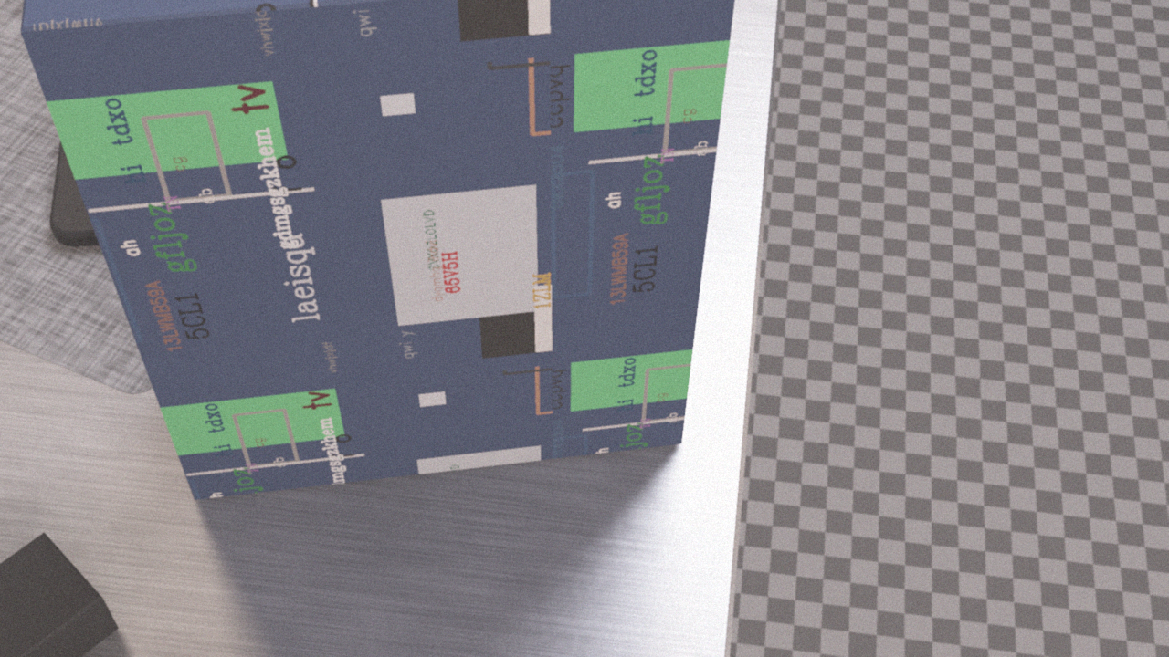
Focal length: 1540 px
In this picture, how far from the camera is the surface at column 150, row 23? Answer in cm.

About 35.7 cm.

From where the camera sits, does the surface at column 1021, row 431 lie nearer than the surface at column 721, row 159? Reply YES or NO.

NO

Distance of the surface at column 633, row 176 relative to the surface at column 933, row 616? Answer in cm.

They're about 86.5 cm apart.

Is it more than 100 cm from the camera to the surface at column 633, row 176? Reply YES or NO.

NO

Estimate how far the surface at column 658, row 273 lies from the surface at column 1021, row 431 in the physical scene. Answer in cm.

About 92.5 cm apart.

